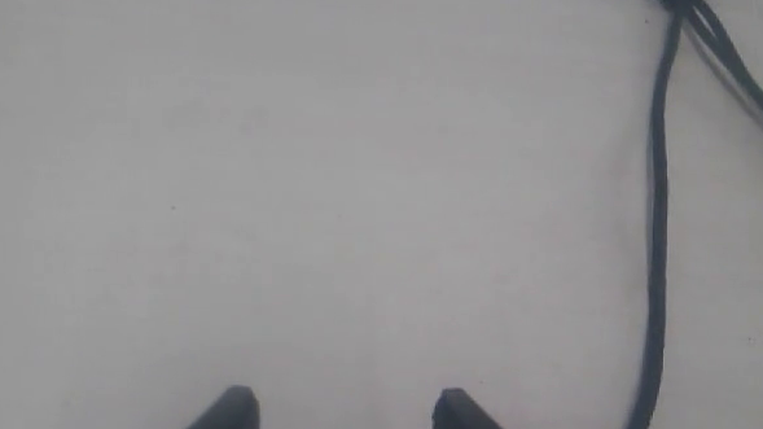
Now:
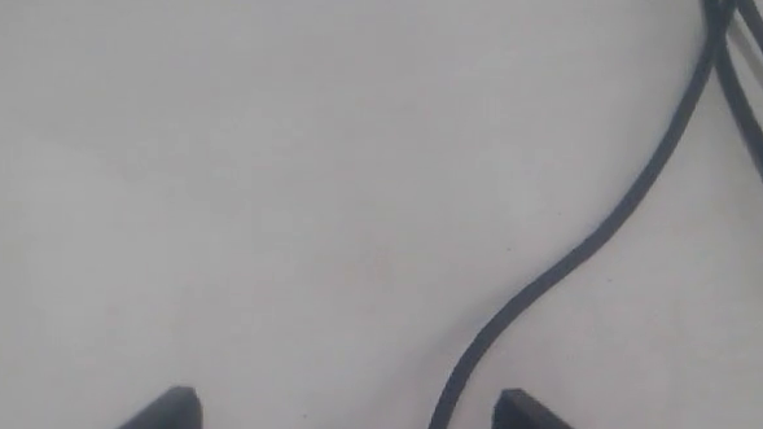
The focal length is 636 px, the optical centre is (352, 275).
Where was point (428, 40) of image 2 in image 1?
[489, 21]
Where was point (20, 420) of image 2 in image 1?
[87, 151]
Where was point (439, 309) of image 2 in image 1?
[470, 180]
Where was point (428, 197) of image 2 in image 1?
[473, 110]
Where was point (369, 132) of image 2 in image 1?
[435, 59]
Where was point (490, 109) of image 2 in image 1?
[529, 74]
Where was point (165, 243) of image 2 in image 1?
[252, 74]
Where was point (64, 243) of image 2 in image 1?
[164, 48]
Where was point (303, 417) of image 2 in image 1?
[344, 218]
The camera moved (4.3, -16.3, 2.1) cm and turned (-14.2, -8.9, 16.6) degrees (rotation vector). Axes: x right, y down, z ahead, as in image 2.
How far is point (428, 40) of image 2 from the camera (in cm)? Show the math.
In image 1: (489, 21)
Lens distortion: small
With the camera's turn undone = (489, 21) rotated by (14.2, 8.9, -16.6) degrees = (505, -254)
Disparity in y = -254 − 40 = -294 px
Pixels from centre = -254 − 275 = -529 px
Depth = (focal length × move down − pixels from centre × move ahead) / disparity = (636 × (-16.3) − (-529) × 2.1) / (-294) = (-10366.8 − (-1110.9)) / (-294) = -9255.9 / (-294) = 31.5 cm
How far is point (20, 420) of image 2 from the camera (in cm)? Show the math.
In image 1: (87, 151)
Lens distortion: small
With the camera's turn undone = (87, 151) rotated by (14.2, 8.9, -16.6) degrees = (136, 61)
Disparity in y = 61 − 420 = -359 px
Pixels from centre = 61 − 275 = -214 px
Depth = (focal length × move down − pixels from centre × move ahead) / disparity = (636 × (-16.3) − (-214) × 2.1) / (-359) = (-10366.8 − (-449.4)) / (-359) = -9917.4 / (-359) = 27.6 cm
